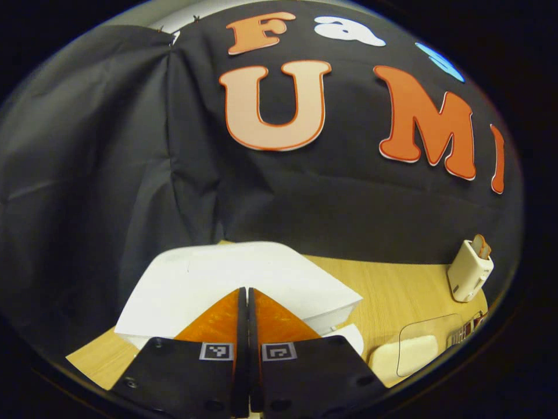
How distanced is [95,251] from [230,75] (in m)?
0.791

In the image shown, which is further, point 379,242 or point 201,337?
point 379,242

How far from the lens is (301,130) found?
439mm

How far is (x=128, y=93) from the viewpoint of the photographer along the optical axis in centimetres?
37.7

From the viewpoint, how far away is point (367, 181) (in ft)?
1.455

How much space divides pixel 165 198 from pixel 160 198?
0.067ft

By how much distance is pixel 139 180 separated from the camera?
502 millimetres

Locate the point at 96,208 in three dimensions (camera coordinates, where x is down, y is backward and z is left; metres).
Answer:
(-0.009, -0.366, 0.552)

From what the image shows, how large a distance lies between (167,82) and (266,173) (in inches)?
25.90

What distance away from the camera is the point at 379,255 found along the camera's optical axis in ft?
1.791

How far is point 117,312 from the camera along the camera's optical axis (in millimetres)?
408

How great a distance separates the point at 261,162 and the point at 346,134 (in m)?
0.258

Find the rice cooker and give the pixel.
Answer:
(244,279)

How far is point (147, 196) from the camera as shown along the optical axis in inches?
20.94

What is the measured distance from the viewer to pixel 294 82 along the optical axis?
1.275ft

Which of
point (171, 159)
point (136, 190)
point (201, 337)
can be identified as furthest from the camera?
point (171, 159)

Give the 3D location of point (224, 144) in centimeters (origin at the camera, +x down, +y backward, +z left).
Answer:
(-24.5, -55.4, 16.9)

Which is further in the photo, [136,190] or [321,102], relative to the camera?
[136,190]
